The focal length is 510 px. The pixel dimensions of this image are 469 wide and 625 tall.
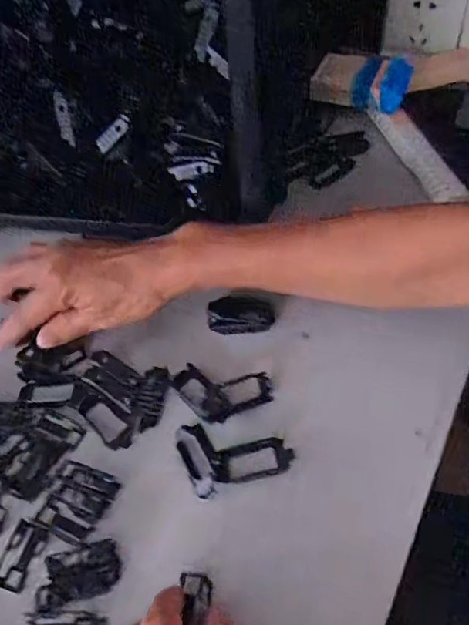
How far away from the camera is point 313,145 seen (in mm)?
505

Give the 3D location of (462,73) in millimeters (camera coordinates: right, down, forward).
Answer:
(240, -252, 536)

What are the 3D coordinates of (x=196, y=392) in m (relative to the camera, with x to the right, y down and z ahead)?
(-0.028, 0.058, 0.369)

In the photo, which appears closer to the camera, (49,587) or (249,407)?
(49,587)

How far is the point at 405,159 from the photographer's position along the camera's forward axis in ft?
1.64

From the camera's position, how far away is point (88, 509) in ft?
1.09

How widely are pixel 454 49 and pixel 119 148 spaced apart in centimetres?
40.2

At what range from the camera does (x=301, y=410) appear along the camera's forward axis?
36.1 centimetres

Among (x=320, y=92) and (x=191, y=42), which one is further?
(x=320, y=92)

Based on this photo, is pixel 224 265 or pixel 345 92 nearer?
pixel 224 265

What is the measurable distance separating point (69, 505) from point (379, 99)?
1.515 feet

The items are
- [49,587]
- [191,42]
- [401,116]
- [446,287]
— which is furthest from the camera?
[401,116]

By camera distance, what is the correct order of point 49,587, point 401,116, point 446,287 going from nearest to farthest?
point 49,587
point 446,287
point 401,116

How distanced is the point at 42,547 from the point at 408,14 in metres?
0.64

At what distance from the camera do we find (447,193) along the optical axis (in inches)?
17.87

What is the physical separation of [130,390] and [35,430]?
73 millimetres

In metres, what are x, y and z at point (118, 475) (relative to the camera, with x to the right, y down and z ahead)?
(-0.078, 0.110, 0.344)

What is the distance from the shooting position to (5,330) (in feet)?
1.21

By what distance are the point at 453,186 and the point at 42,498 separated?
420 mm

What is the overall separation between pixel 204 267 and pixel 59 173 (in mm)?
192

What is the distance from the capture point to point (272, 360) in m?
0.39

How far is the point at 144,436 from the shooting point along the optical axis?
0.36 metres

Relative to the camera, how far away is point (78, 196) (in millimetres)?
452
